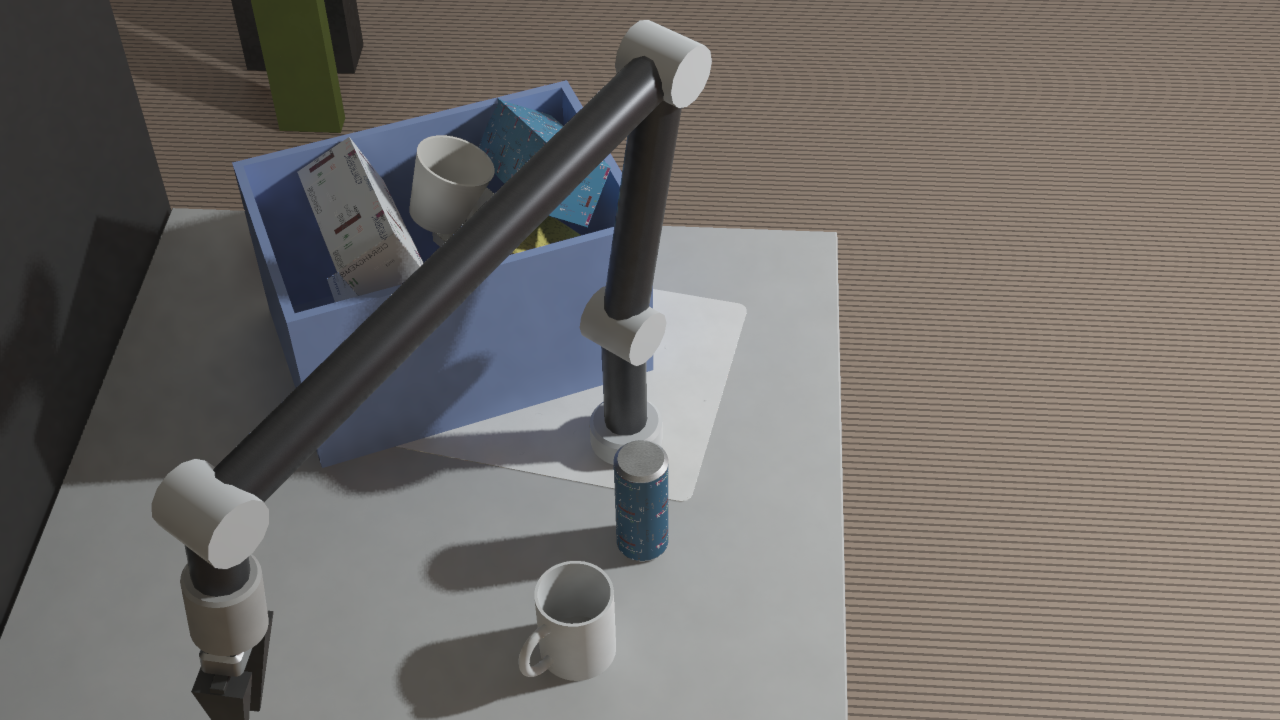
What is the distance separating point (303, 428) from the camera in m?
1.237

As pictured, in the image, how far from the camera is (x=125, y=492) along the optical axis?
171.4 centimetres

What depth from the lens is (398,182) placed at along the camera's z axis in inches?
71.97

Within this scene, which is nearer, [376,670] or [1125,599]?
[376,670]

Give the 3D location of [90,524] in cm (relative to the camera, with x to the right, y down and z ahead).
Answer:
(-57.0, 17.1, 168.5)

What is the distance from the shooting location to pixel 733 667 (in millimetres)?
1556

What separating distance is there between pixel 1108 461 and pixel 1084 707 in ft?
1.509

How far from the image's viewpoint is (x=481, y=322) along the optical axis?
167.0cm

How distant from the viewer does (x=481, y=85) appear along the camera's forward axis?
3259 millimetres

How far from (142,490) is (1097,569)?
4.634 feet

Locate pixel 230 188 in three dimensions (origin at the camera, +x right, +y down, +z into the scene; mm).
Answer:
(-769, -322, 3051)

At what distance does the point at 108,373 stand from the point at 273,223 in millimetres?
256

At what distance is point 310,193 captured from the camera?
1716 millimetres

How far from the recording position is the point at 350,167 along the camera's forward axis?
171.3cm

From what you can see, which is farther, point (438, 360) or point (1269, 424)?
point (1269, 424)

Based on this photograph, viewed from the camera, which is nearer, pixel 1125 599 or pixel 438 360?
pixel 438 360

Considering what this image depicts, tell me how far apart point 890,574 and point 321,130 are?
1.449 metres
